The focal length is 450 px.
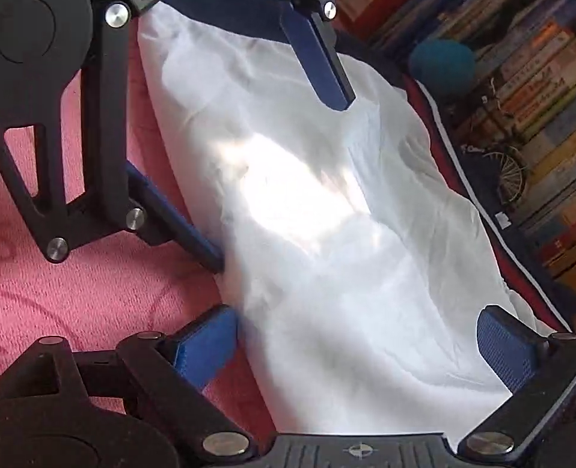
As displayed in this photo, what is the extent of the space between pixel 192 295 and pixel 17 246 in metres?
0.072

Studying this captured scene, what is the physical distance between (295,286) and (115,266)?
0.233 ft

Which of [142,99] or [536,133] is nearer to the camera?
[142,99]

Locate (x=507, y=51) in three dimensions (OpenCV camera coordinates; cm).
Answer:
(24.9, -21.2, 44.8)

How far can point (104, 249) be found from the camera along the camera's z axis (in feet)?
0.537

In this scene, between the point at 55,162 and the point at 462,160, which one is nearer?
the point at 55,162

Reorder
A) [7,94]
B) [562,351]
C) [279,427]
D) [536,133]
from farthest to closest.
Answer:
[536,133], [279,427], [7,94], [562,351]

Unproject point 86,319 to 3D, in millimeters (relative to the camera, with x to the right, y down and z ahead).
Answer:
(-70, 30, 144)

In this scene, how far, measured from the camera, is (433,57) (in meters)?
0.457

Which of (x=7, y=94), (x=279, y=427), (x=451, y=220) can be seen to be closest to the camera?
(x=7, y=94)

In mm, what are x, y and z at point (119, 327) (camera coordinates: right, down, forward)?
(-60, 33, 150)

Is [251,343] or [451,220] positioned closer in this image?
[251,343]

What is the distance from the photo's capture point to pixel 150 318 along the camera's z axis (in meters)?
0.160

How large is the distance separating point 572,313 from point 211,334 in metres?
0.327

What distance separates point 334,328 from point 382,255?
2.50 inches

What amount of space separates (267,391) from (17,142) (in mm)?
140

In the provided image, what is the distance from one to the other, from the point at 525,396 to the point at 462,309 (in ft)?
0.649

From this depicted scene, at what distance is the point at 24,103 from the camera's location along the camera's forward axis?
10.8cm

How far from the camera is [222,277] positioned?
0.583 feet

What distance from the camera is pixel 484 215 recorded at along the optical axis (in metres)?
0.341

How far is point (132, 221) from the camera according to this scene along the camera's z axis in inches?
5.72

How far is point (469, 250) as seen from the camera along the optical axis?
28.4 centimetres

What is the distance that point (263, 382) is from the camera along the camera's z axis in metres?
0.157
